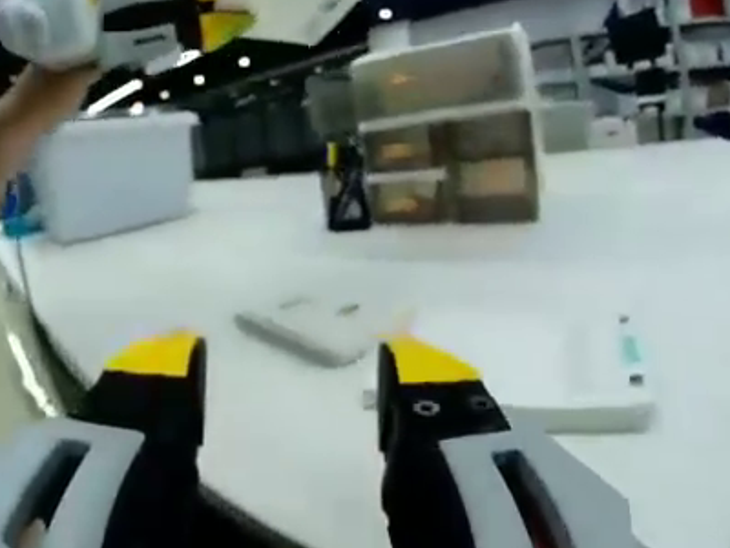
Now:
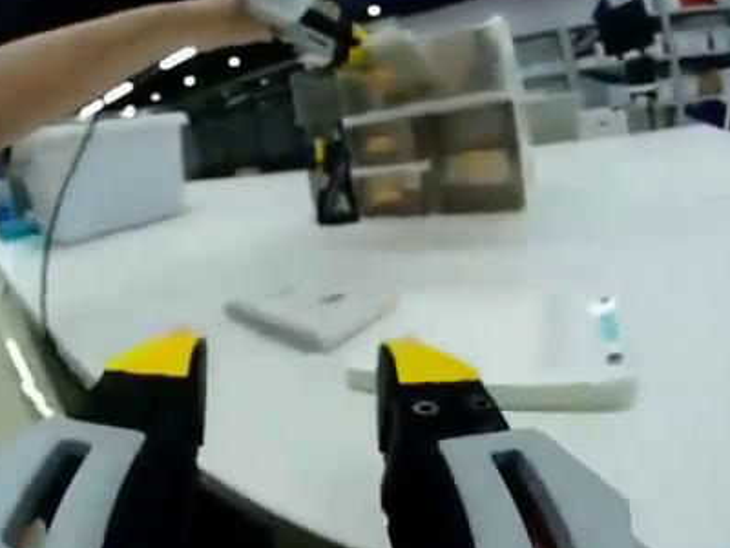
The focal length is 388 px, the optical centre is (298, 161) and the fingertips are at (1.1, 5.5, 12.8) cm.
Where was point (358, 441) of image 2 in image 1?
[363, 458]
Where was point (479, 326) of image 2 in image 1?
[494, 343]
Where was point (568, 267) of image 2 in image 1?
[583, 282]
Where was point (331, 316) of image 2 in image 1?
[342, 329]
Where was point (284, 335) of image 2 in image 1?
[294, 349]
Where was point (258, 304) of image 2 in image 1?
[268, 314]
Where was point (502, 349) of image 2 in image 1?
[520, 368]
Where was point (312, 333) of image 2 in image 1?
[324, 347]
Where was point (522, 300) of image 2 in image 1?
[539, 316]
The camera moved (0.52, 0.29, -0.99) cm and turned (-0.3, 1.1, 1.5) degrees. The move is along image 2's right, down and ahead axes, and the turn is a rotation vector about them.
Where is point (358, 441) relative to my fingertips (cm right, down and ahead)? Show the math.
Match in image 1: (363, 458)
Lens distortion: too large to triangulate
Estimated depth ≈ 13.4 cm
Right of the camera ≈ 2.6 cm
Down from the camera ≈ 12.0 cm
Offset = (right, down, depth) - fingertips = (2.6, 12.0, 13.4) - (1.1, 5.5, 12.8) = (1.5, 6.5, 0.6) cm
Would the fingertips close on that exact spot? no
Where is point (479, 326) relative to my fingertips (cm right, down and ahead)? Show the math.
Match in image 1: (494, 343)
Lens distortion: too large to triangulate
Estimated depth ≈ 18.3 cm
Right of the camera ≈ 9.9 cm
Down from the camera ≈ 9.0 cm
Offset = (right, down, depth) - fingertips = (9.9, 9.0, 18.3) - (1.1, 5.5, 12.8) = (8.8, 3.5, 5.5) cm
Would the fingertips close on that exact spot? no
